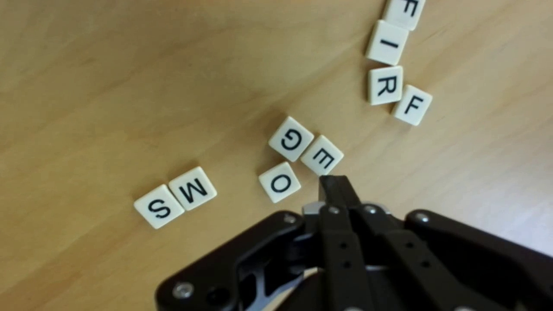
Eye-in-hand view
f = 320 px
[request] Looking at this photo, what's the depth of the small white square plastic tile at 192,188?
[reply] 16.3 cm
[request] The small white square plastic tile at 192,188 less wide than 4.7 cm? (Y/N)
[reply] Y
